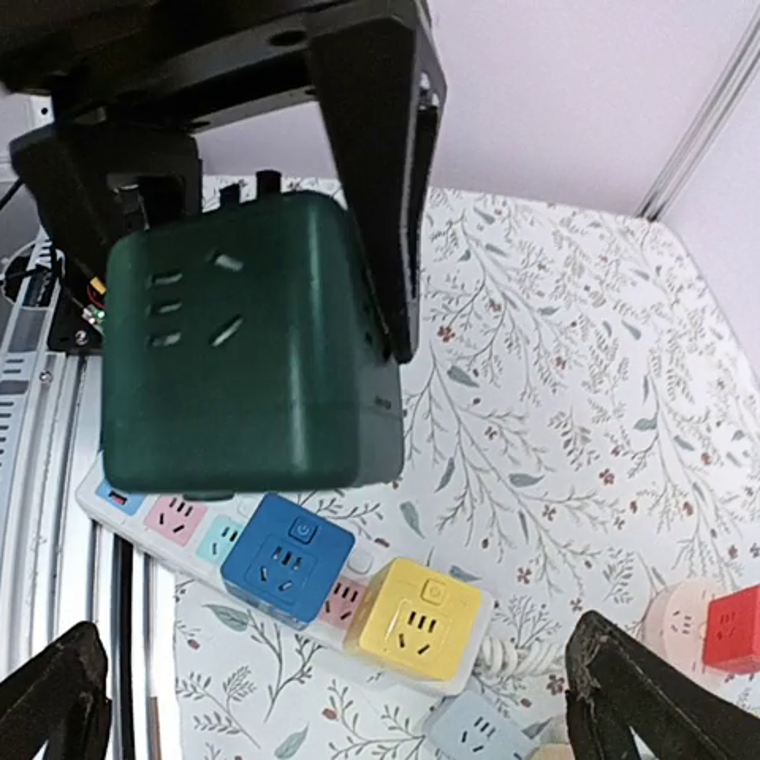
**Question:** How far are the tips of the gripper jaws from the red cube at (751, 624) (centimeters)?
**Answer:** 40.9 centimeters

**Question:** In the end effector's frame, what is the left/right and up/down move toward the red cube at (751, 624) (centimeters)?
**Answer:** right: 32.6 centimeters and down: 21.2 centimeters

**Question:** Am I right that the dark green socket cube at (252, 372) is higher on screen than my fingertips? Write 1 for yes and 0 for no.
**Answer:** 1

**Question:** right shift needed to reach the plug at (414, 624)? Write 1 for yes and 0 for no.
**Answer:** 1

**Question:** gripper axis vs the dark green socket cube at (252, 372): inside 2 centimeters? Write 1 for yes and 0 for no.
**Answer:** 0

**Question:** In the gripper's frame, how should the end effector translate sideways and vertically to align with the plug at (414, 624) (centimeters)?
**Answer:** right: 4.6 centimeters and down: 15.4 centimeters

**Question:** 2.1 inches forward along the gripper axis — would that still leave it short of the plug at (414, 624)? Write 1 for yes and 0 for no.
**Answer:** 1

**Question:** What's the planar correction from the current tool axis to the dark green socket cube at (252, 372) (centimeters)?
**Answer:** left: 1.5 centimeters and up: 4.8 centimeters

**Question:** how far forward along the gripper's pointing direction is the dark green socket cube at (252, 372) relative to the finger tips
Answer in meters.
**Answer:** 0.023 meters

